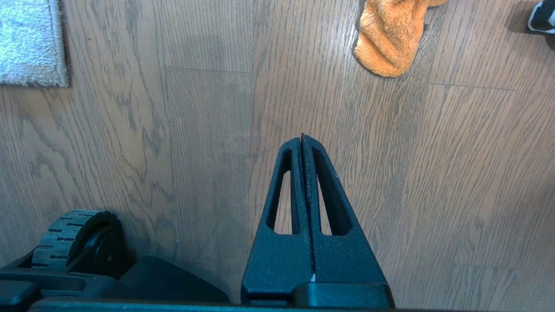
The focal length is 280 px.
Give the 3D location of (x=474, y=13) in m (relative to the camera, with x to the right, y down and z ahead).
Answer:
(0.263, -0.187, 0.355)

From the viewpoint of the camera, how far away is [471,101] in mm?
394

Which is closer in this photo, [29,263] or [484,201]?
[29,263]

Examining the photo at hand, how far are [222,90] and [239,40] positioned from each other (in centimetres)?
7.5

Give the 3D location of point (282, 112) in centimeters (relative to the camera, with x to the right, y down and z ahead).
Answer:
(1.1, -6.6, 41.5)

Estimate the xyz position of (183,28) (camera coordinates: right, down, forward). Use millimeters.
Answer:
(-126, -177, 383)

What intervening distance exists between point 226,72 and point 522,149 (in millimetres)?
464

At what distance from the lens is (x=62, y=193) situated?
1.608 feet

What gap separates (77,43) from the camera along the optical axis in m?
0.399

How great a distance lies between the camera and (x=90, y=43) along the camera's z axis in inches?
15.64

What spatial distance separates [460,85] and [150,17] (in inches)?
17.59

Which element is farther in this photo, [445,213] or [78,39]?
[445,213]

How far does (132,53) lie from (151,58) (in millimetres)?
28

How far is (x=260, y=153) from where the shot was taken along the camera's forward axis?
1.444 feet

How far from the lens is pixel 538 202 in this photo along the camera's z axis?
44.3cm

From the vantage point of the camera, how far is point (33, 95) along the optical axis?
430 millimetres

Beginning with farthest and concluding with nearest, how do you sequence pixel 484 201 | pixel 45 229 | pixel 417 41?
pixel 45 229 → pixel 484 201 → pixel 417 41

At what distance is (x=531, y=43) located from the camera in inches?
14.34

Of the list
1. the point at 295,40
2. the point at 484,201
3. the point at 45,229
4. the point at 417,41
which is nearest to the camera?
the point at 417,41

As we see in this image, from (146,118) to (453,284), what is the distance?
622mm

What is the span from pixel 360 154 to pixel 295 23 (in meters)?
0.214

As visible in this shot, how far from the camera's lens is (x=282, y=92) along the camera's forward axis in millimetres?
405

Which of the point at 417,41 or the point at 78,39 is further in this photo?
the point at 78,39
